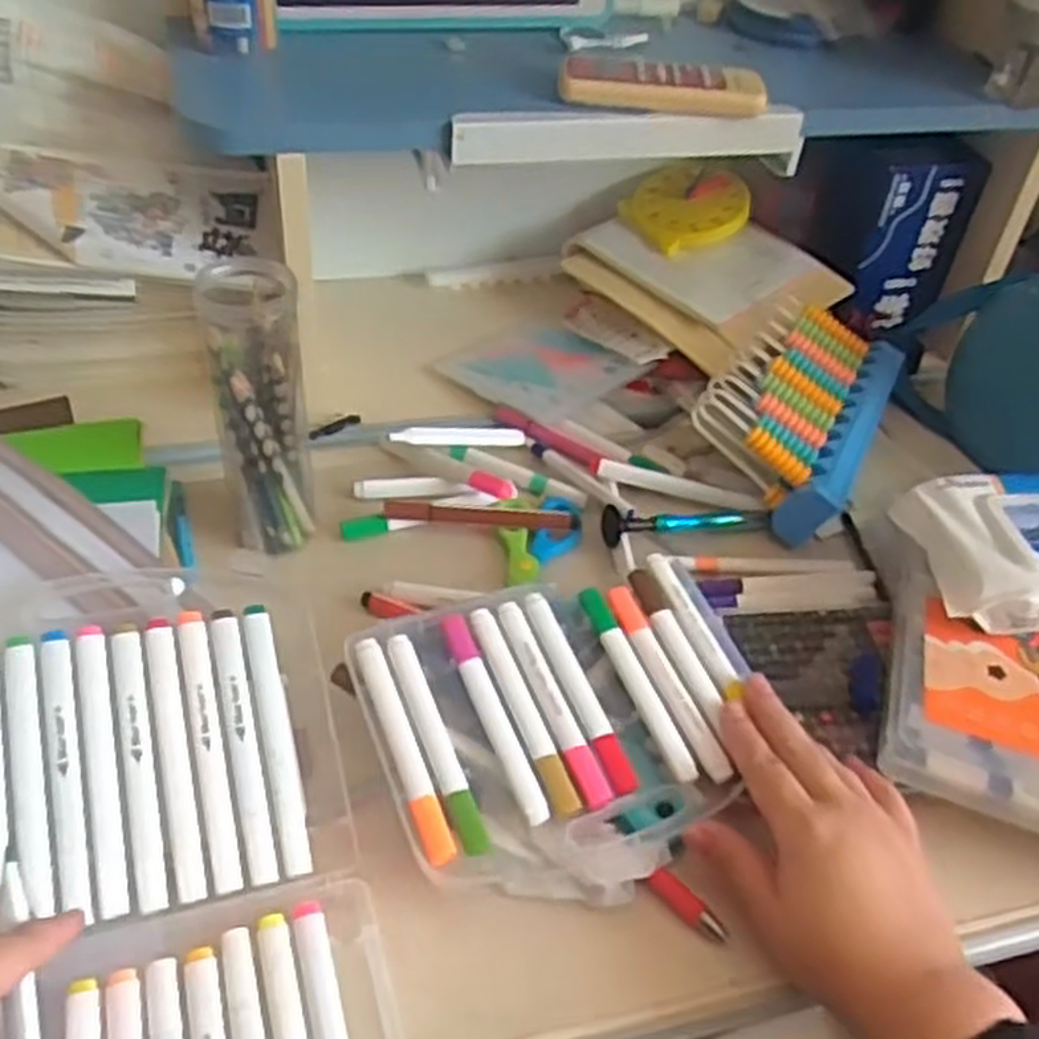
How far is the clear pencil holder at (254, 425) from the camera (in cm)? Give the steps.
Endpoints: (243, 258), (266, 555)
Actual size ≈ 17.4 cm
Size in pixels = √((266 - 243)² + (555 - 258)²) = 298 px
Focal length ≈ 990 px
Distance = focal length × actual size / size in pixels = 990 × 17.4 / 298 = 57.8 cm
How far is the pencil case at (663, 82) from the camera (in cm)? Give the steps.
Endpoints: (558, 77), (768, 97)
Actual size ≈ 13.3 cm
Size in pixels = √((768 - 558)² + (97 - 77)²) = 211 px
Distance = focal length × actual size / size in pixels = 990 × 13.3 / 211 = 62.4 cm
